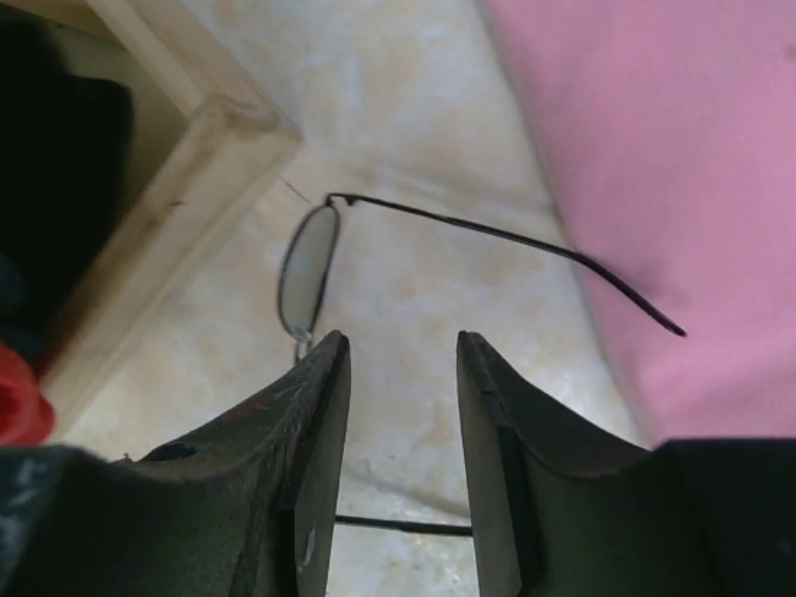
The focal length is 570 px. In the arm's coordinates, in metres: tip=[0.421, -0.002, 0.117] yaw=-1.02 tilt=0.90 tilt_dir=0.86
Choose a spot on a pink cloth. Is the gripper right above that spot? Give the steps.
Pink cloth: pixel (695, 57)
Spot straight below the gripper: (491, 307)
Offset right in the picture ≈ 0.075 m
Offset up in the picture ≈ 0.089 m
Picture right, in the arm's axes = (cos(yaw), sin(yaw)) = (cos(-1.02), sin(-1.02)) = (0.523, -0.852)
Picture up, in the arm's axes = (-sin(yaw), cos(yaw)) = (0.852, 0.523)
Move = offset right × picture right + offset up × picture up = 0.075 × (0.523, -0.852) + 0.089 × (0.852, 0.523) = (0.115, -0.017) m
Target = tip + move = (0.421, -0.002) + (0.115, -0.017) = (0.536, -0.019) m
Distance to move = √(0.115² + (-0.017)²) = 0.116 m
Lined up (within 0.02 m)? 0.116 ≥ 0.02, so no
